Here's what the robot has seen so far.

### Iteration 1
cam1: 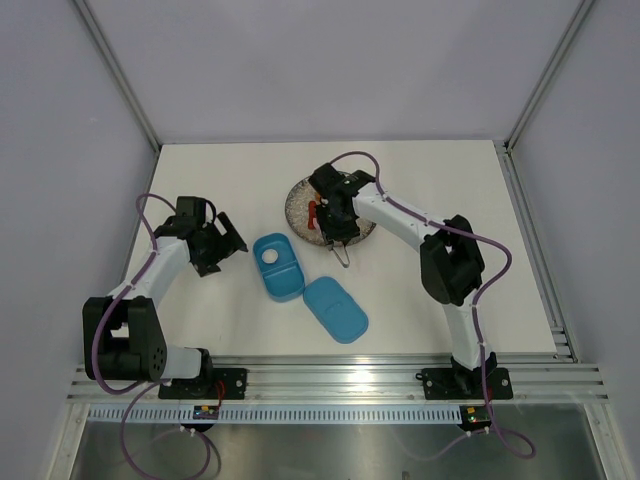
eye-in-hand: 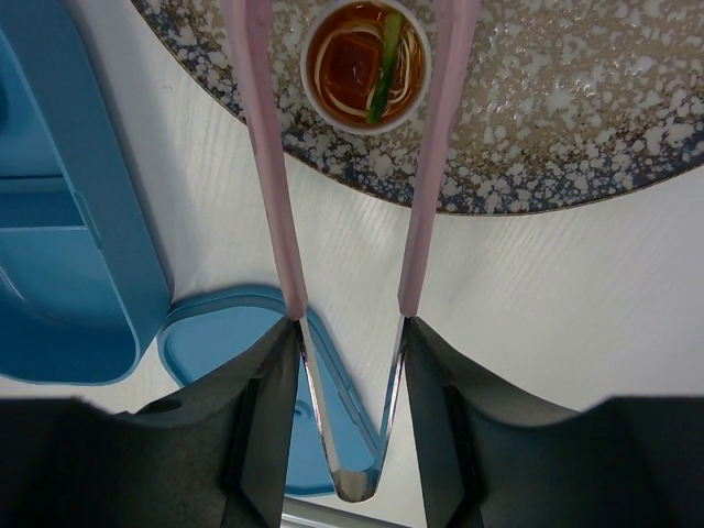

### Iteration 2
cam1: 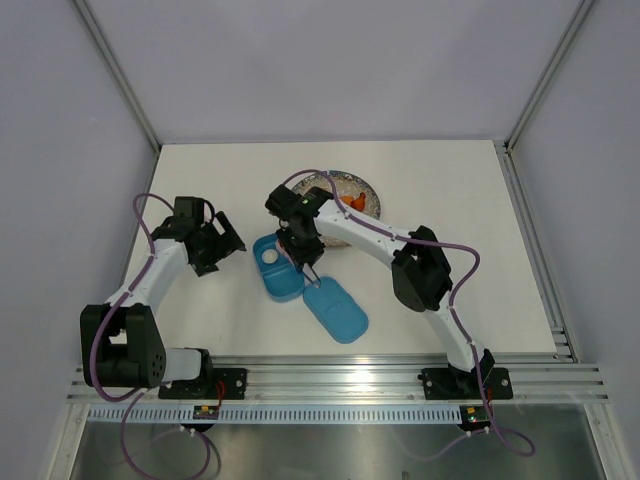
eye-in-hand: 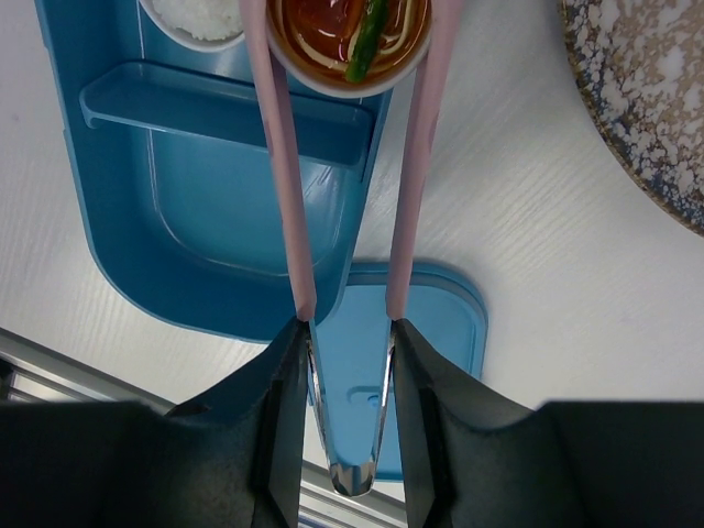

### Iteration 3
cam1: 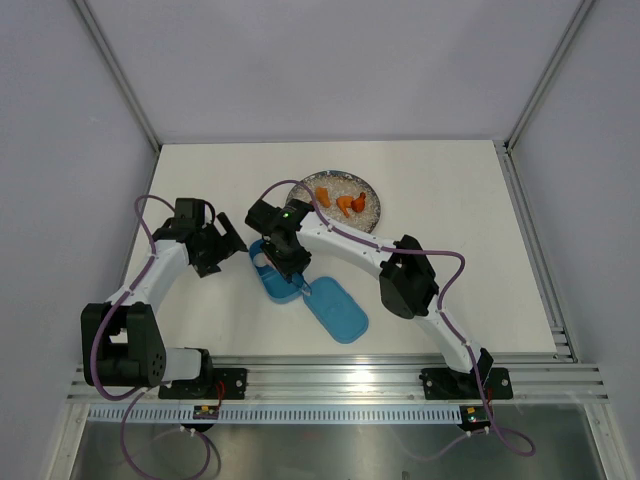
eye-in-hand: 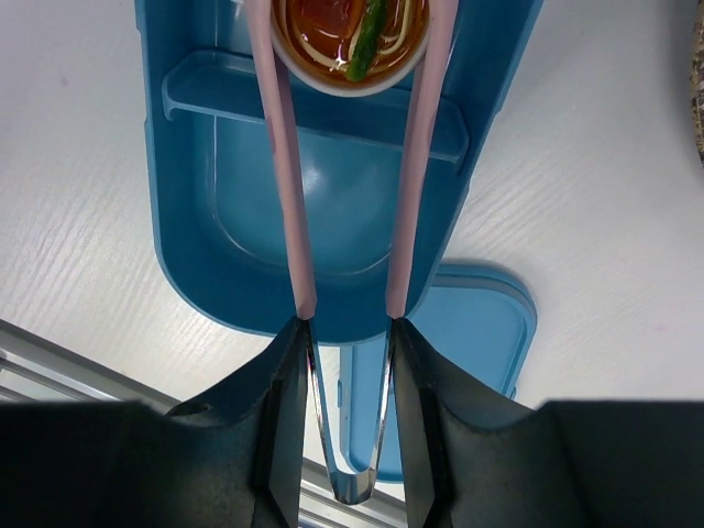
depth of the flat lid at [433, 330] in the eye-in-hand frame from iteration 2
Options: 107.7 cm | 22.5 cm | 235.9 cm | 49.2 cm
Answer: 22.5 cm
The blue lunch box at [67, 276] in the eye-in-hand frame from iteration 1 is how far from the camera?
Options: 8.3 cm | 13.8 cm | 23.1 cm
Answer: 23.1 cm
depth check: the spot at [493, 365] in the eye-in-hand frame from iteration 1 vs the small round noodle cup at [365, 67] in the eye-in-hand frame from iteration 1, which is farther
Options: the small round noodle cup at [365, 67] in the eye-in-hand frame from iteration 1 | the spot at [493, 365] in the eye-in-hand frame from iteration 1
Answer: the spot at [493, 365] in the eye-in-hand frame from iteration 1
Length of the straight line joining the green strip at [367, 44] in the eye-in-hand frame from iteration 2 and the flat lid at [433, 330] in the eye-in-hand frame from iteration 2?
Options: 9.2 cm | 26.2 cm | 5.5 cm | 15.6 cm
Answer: 15.6 cm
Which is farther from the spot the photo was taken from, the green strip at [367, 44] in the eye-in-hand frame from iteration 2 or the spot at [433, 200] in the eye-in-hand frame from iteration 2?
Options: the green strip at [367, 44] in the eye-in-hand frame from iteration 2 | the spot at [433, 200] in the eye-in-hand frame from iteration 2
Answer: the spot at [433, 200] in the eye-in-hand frame from iteration 2
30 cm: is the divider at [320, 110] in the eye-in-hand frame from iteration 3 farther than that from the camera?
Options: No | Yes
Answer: No
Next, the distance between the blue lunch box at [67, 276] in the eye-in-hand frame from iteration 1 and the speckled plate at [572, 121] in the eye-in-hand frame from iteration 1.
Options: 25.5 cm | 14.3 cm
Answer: 25.5 cm
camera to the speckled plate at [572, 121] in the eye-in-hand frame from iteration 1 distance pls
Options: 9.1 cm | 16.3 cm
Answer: 16.3 cm
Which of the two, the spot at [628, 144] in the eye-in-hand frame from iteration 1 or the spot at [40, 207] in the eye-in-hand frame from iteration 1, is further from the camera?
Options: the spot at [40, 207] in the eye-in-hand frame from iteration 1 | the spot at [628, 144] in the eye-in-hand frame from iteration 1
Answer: the spot at [40, 207] in the eye-in-hand frame from iteration 1
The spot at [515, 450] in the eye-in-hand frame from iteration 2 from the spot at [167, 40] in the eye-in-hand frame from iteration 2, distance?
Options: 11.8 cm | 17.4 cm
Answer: 17.4 cm
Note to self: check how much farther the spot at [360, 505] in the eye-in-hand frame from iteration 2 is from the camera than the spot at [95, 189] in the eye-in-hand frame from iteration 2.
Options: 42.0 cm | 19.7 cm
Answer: 19.7 cm
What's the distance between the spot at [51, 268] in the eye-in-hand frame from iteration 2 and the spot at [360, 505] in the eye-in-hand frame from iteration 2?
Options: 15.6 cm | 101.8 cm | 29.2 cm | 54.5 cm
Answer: 29.2 cm
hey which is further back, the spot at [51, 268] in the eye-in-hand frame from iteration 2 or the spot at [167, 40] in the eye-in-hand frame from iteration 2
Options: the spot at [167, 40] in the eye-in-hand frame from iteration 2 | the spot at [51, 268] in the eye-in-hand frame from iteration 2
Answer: the spot at [51, 268] in the eye-in-hand frame from iteration 2
